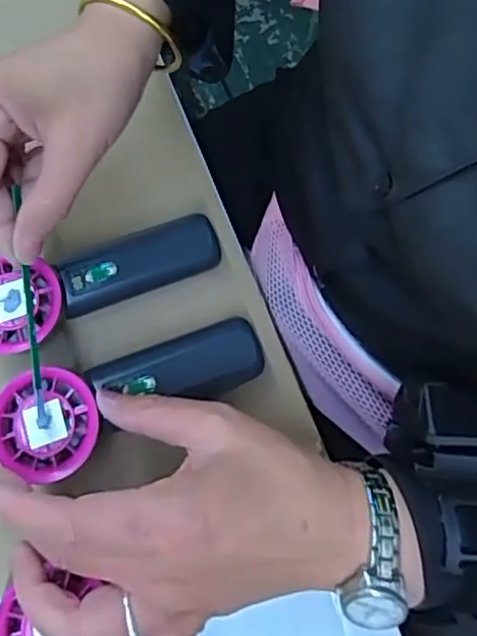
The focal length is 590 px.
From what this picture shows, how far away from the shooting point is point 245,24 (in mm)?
1161

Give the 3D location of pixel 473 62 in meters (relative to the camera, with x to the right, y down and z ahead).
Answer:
(0.085, -0.095, 0.211)

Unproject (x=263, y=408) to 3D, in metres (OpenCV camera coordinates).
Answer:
(0.011, 0.045, 0.381)

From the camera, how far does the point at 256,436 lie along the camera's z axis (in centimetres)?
30.9

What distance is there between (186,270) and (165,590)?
164 millimetres

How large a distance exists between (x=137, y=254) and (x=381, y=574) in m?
0.197

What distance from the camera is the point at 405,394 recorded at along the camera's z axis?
34.4 cm

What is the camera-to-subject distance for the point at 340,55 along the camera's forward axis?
0.254 meters

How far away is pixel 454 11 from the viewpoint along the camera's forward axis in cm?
20.7

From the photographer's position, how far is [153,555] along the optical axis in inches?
10.91

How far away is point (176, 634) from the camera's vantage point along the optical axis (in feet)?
1.009

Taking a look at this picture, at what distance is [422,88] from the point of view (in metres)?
0.226

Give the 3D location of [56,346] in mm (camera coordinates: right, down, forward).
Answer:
(-118, 13, 380)

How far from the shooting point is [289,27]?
1169 millimetres
